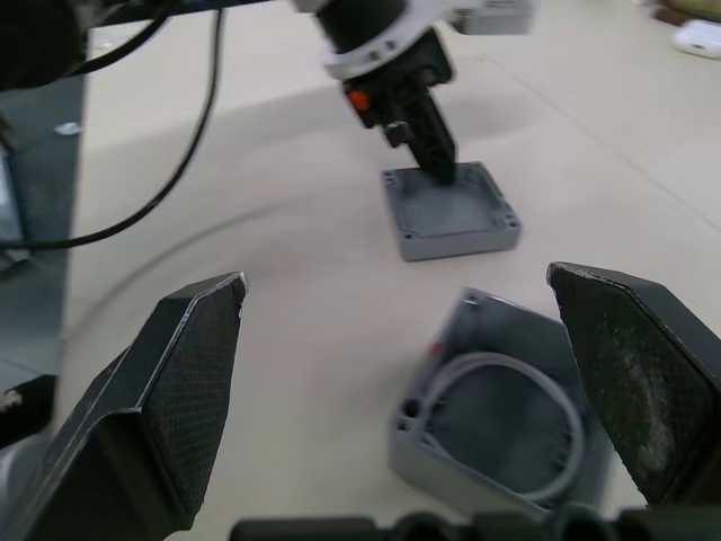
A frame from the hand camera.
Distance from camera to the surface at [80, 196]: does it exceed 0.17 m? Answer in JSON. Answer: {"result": true}
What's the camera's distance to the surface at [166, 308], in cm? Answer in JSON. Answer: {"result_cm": 7.6}
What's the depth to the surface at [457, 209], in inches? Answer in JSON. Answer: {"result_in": 10.9}
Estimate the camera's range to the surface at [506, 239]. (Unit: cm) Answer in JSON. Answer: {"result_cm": 25.7}
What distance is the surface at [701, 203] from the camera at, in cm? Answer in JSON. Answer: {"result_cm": 28.8}
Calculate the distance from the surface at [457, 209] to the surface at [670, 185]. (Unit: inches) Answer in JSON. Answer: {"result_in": 6.0}
